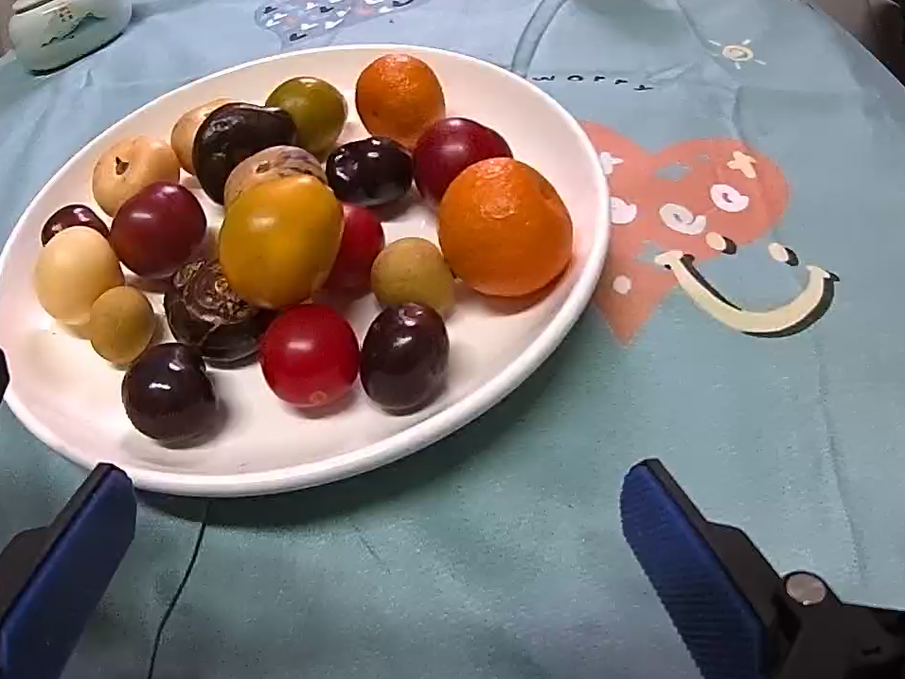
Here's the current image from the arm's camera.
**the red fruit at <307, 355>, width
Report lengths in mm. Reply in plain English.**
29 mm or so.

